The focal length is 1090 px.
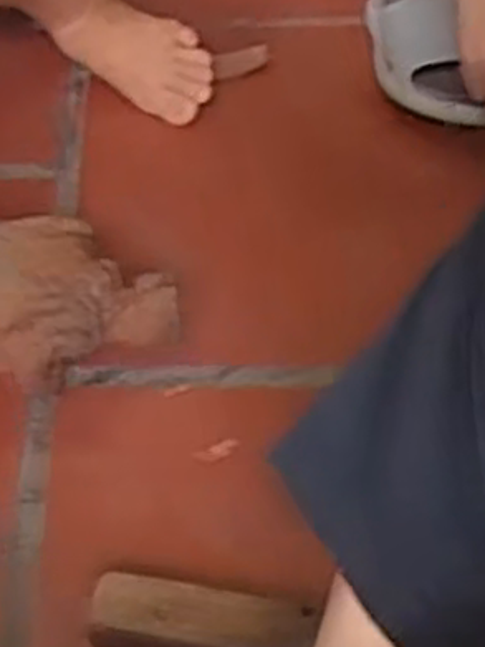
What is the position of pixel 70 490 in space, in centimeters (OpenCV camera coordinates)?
(-11.5, 11.1, 71.7)

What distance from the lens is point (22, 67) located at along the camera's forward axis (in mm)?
1175

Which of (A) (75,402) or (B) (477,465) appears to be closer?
(B) (477,465)

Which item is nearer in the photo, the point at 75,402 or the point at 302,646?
the point at 302,646

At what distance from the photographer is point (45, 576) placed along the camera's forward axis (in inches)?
26.07

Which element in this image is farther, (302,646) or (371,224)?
(371,224)

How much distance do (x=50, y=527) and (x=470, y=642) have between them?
32.9cm

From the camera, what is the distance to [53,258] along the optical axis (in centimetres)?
75.9

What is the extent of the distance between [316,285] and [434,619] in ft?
1.888

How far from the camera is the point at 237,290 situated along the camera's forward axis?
0.974 metres

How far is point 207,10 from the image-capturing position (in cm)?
134.1

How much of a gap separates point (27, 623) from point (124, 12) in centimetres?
63.3

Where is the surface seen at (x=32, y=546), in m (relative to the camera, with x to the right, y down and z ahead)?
(-0.134, 0.142, 0.678)

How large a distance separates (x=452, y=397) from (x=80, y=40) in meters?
0.719

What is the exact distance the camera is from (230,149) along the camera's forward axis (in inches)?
40.32

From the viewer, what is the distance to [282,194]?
1010 millimetres

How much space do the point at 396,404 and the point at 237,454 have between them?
290 millimetres

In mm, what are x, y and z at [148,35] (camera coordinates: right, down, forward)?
(-89, -259, 1053)

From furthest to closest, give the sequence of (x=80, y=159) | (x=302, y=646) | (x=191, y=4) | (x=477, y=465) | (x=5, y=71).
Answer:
(x=191, y=4)
(x=5, y=71)
(x=80, y=159)
(x=302, y=646)
(x=477, y=465)

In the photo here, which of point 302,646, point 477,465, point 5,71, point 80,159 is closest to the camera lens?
point 477,465

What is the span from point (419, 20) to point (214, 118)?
22.0cm

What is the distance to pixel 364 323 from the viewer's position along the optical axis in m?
1.004

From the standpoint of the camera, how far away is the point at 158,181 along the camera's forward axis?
99.1 cm
